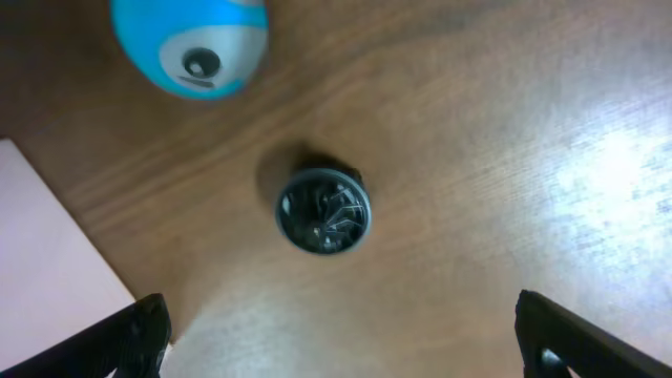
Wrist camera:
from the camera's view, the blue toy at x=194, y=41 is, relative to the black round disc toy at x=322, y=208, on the left.
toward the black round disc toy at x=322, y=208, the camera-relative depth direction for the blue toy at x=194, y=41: farther
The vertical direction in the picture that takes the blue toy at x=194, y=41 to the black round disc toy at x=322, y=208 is down.
